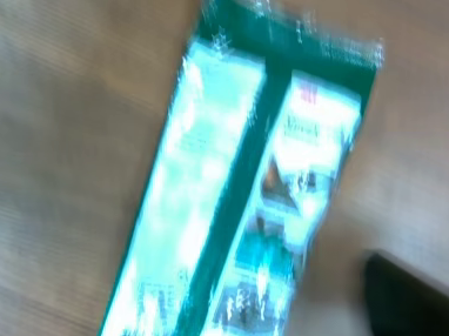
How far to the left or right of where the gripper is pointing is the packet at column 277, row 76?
right 2.8 in
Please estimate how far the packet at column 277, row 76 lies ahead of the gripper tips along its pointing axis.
6.9 in
